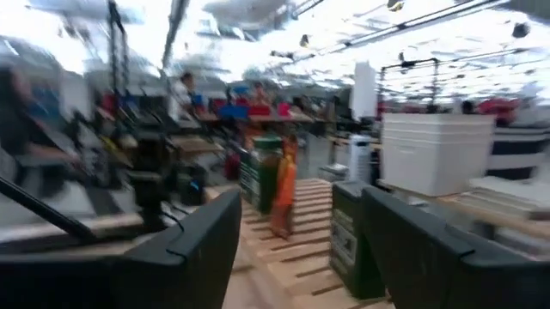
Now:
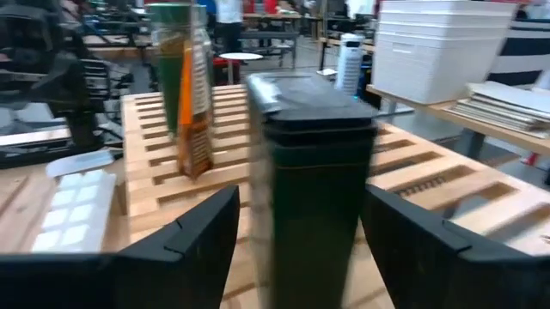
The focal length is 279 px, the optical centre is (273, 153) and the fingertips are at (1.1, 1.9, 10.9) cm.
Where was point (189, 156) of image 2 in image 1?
[285, 225]
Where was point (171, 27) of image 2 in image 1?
[266, 151]
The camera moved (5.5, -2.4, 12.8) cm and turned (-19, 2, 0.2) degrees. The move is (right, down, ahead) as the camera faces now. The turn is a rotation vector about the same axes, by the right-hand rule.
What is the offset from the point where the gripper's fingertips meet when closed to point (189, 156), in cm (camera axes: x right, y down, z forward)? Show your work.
Same point in image 1: (285, 225)
Lens distortion: small
With the camera's turn undone = (285, 225) rotated by (19, -2, -0.2) degrees = (275, 131)
Shift in x = 275 − 189 = 86 px
Pixels from centre = 275 − 273 = 2 px
Depth = (focal length × move right − pixels from centre × move ahead) ÷ shift = (279 × 5.5 − 2 × 12.8) ÷ 86 = (1534.5 − 25.6) ÷ 86 = 1508.9 ÷ 86 = 17.5 cm
Right of the camera = (x − centre x) × depth ÷ focal length = (189 − 273) × 17.5 ÷ 279 = -5.3 cm
Down from the camera = (y − centre y) × depth ÷ focal length = (156 − 153) × 17.5 ÷ 279 = 0.2 cm
From the fingertips = (right, down, depth) − fingertips = (-5.3, 0.2, 17.5) − (1.1, 1.9, 10.9) = (-6.4, -1.7, 6.6) cm
Between the fingers? no
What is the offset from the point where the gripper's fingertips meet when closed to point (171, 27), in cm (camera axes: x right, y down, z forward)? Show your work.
Same point in image 1: (266, 151)
Lens distortion: small
With the camera's turn undone = (266, 151) rotated by (19, -2, -0.2) degrees = (255, 55)
Shift in x = 255 − 171 = 84 px
Pixels from centre = 255 − 273 = -18 px
Depth = (focal length × move right − pixels from centre × move ahead) ÷ shift = (279 × 5.5 − (-18) × 12.8) ÷ 84 = (1534.5 − (-230.4)) ÷ 84 = 1764.9 ÷ 84 = 21.0 cm
Right of the camera ≈ -7.8 cm
Down from the camera ≈ -9.6 cm
From the fingertips = (right, down, depth) − fingertips = (-7.8, -9.6, 21.0) − (1.1, 1.9, 10.9) = (-8.9, -11.5, 10.1) cm
Between the fingers? no
